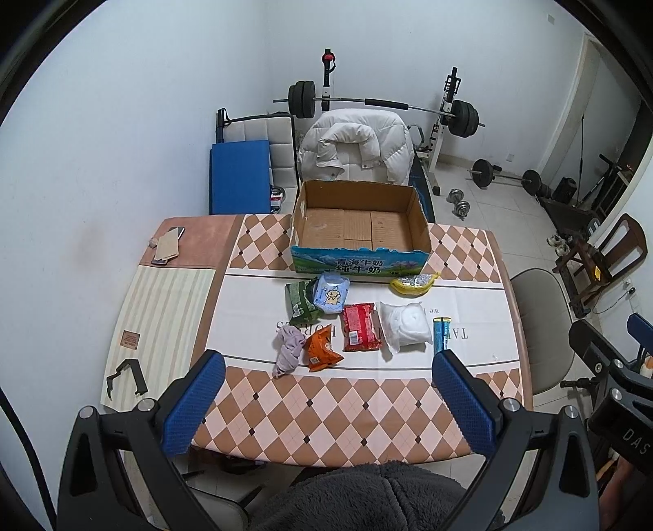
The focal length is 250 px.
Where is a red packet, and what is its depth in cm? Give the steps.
Pixel: (361, 333)
Endpoints: (358, 304), (362, 351)
Span in the image = sqrt((362 - 358)^2 + (351 - 304)^2) = 47 px
True span: about 10.6 cm
Distance from the camera = focal length * true span / span in the image = 250 * 10.6 / 47 = 56.4 cm
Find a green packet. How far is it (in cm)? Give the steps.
Pixel: (300, 301)
Endpoints: (301, 281), (307, 323)
Span in the image = sqrt((307 - 301)^2 + (323 - 281)^2) = 42 px
True span: about 9.7 cm
Distance from the camera = focal length * true span / span in the image = 250 * 9.7 / 42 = 57.7 cm
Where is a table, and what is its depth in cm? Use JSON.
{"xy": [367, 413], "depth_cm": 45.9}
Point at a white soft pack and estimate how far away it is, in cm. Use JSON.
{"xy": [404, 330], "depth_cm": 50.2}
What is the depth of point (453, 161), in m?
2.123
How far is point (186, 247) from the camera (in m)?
0.686
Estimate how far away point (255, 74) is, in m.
1.237
